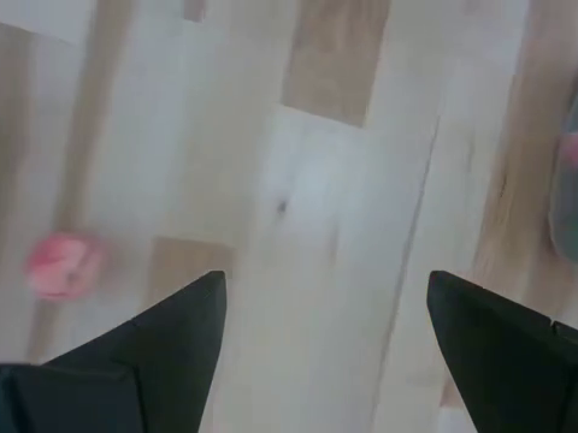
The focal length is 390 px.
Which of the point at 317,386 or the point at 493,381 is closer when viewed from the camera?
the point at 493,381

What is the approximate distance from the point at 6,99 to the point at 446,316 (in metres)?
0.18

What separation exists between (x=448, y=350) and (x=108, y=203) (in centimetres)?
14.8

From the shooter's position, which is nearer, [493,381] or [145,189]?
[493,381]

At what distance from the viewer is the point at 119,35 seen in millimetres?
171

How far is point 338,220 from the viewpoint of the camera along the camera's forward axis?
0.20 metres

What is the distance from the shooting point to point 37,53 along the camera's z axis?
0.16 m

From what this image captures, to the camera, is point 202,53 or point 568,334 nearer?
point 568,334

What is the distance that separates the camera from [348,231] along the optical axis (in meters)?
0.21

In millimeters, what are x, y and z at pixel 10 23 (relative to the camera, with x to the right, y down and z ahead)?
(-114, -79, 160)

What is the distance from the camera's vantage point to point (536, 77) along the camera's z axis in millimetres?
233

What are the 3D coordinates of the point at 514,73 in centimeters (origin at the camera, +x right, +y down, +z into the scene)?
(13.3, -8.4, 22.8)

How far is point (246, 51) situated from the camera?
18.6 cm

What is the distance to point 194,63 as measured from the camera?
0.18 m

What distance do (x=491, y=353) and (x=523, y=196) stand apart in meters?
0.19

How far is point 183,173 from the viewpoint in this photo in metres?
0.18

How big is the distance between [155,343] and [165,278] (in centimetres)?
12.4
